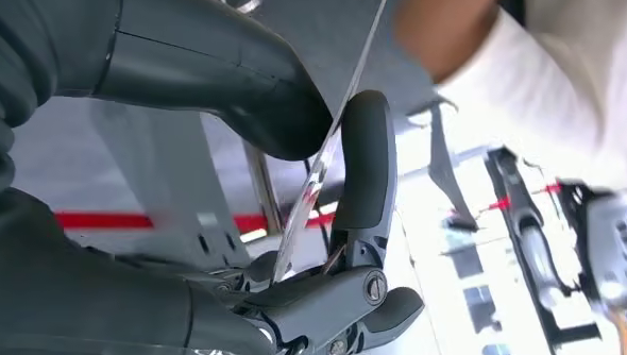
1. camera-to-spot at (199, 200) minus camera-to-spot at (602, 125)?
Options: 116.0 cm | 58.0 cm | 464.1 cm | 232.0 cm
58.0 cm
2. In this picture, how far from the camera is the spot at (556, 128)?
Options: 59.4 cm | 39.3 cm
59.4 cm
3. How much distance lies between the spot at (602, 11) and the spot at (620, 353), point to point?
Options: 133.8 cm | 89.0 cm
133.8 cm
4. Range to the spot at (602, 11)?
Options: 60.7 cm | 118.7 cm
60.7 cm
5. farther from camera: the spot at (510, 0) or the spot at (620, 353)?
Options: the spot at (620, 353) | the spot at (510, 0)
the spot at (620, 353)
